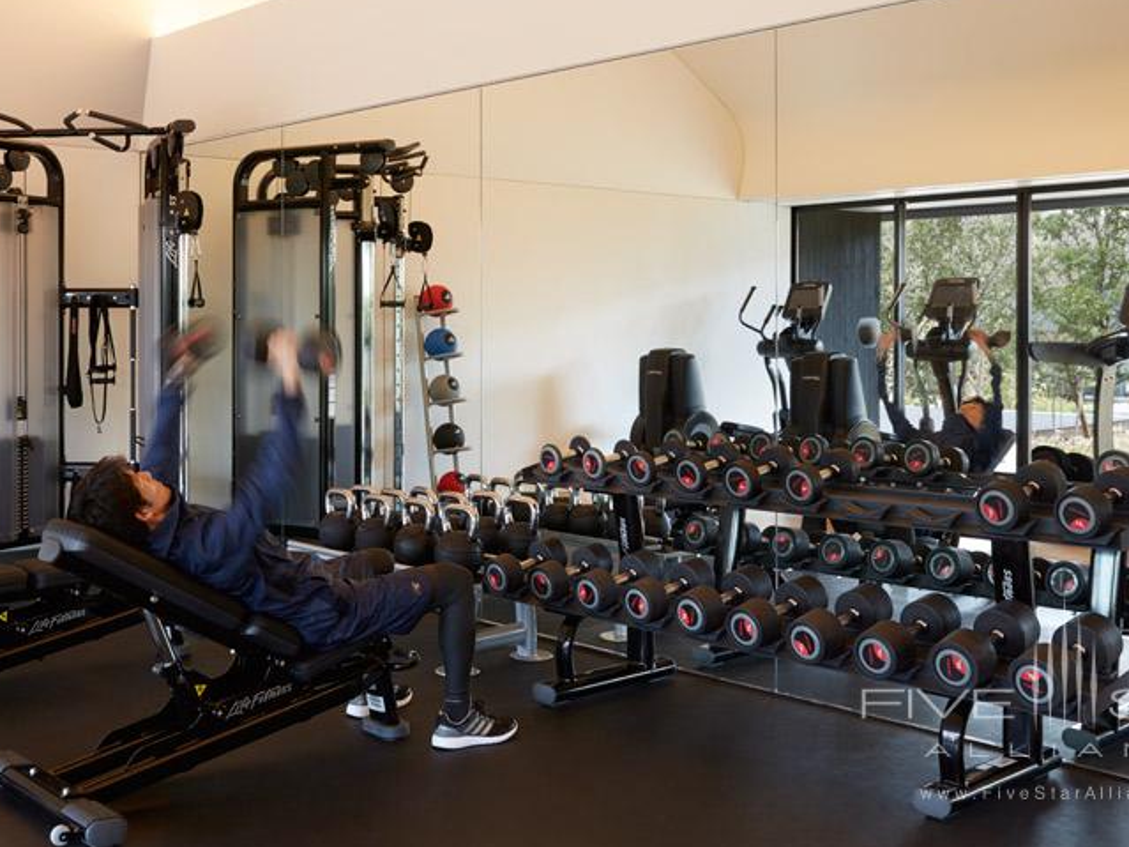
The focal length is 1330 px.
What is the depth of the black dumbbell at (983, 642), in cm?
306.1
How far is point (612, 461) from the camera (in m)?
4.31
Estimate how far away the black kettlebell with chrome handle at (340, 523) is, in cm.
462.9
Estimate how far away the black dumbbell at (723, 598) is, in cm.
355.1
